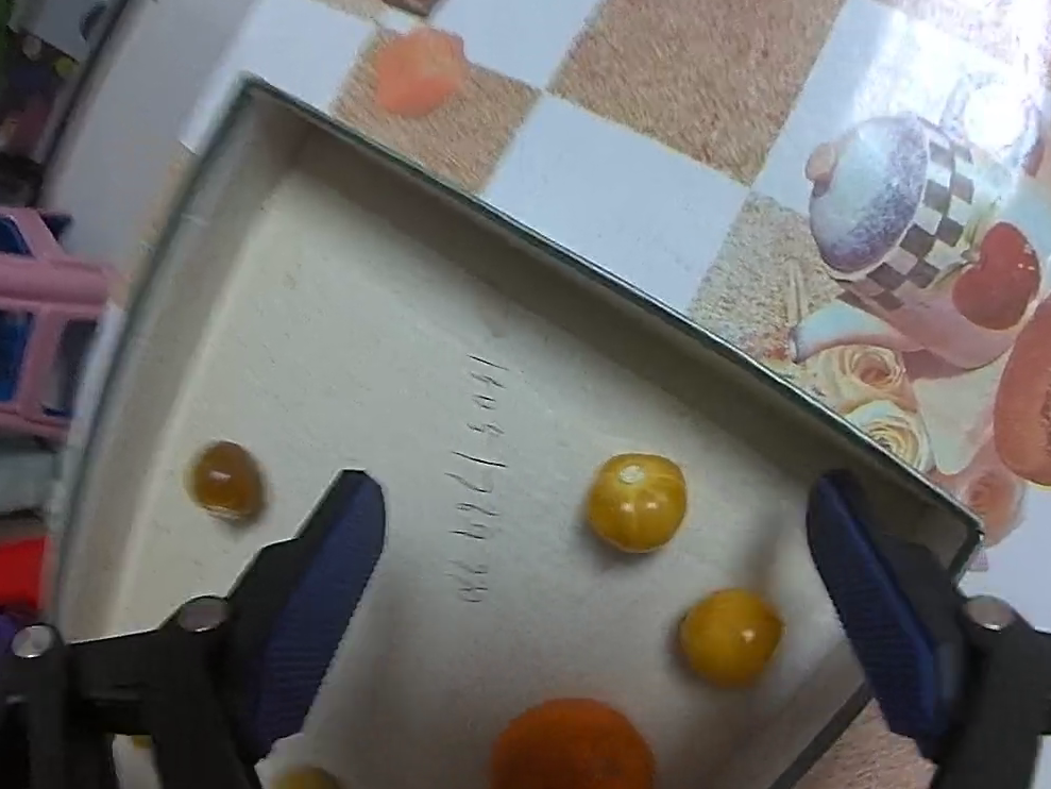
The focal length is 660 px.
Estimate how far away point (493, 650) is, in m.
0.15
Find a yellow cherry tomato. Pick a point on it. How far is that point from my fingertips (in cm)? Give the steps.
Where the fingertips would meet: pixel (599, 489), depth ≈ 12.9 cm
Yellow cherry tomato: pixel (637, 502), depth ≈ 13.1 cm
Ahead = object depth - fingertip depth = 13.1 - 12.9 = 0.2 cm
Right of the fingertips ≈ 0.8 cm
Down from the fingertips ≈ 0.4 cm
Straight-line distance = sqrt(ahead^2 + right^2 + down^2) = sqrt(0.2^2 + 0.8^2 + 0.4^2) = 0.9 cm
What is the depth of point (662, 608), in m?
0.15
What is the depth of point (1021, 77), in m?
0.14
